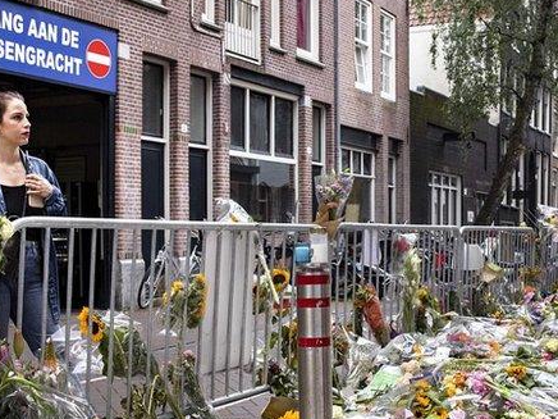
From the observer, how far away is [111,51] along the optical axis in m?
14.6

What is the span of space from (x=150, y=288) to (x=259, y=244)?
115 cm

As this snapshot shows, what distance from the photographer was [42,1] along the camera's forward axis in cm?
1320

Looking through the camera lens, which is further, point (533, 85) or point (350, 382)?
point (533, 85)

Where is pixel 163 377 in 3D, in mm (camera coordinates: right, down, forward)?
(-568, 826, 4810)

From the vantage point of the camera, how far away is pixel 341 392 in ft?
20.8

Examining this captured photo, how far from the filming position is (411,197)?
25.3 meters

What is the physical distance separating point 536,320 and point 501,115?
22.7 meters

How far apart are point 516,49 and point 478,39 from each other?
0.89 metres

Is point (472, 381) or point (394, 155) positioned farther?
point (394, 155)

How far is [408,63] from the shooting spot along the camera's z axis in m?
25.8

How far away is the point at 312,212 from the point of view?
19937 mm

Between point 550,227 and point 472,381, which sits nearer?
point 472,381

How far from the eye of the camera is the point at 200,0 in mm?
16515

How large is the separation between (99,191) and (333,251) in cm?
808

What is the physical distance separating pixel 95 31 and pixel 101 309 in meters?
9.80

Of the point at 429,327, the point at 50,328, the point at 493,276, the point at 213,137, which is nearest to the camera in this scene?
the point at 50,328

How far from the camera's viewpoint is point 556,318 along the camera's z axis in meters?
10.1

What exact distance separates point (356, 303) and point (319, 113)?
1357 centimetres

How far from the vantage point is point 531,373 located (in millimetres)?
6783

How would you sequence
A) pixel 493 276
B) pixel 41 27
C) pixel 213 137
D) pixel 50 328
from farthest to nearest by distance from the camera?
pixel 213 137 → pixel 41 27 → pixel 493 276 → pixel 50 328

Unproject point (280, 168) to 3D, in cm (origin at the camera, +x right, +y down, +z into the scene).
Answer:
(5, -81, 1950)

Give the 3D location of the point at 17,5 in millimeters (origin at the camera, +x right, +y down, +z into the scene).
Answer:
(-3325, -2588, 12819)
